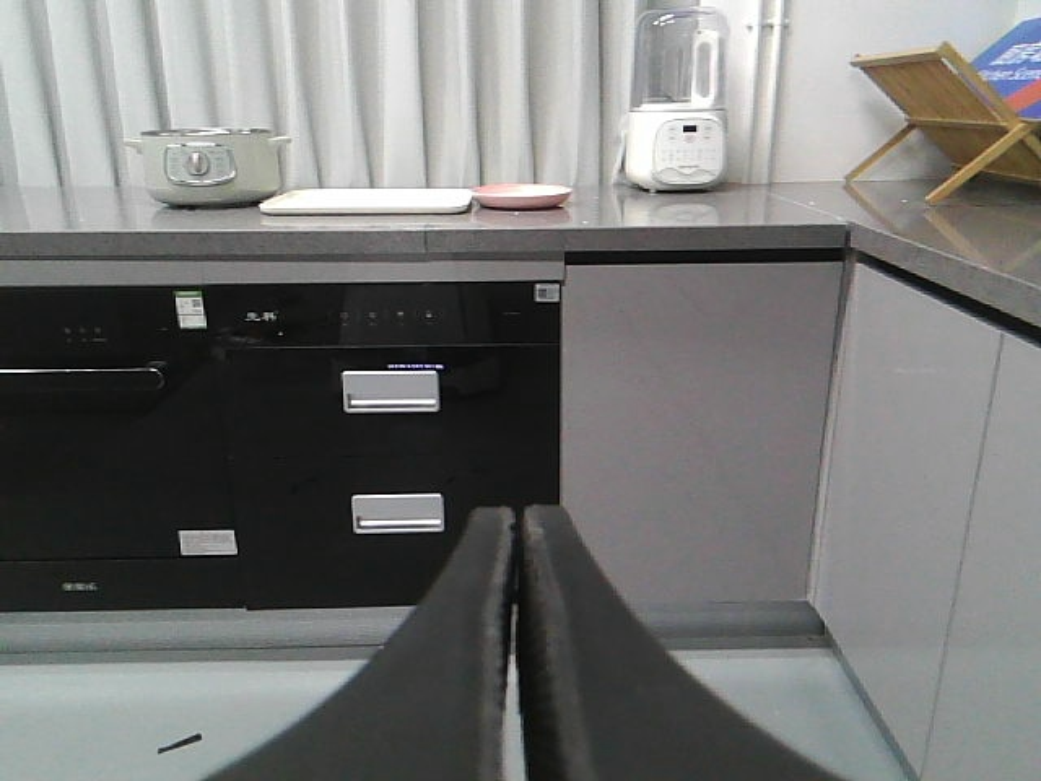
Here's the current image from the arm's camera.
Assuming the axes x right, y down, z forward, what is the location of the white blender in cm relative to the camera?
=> (31.9, -52.7, 166.7)
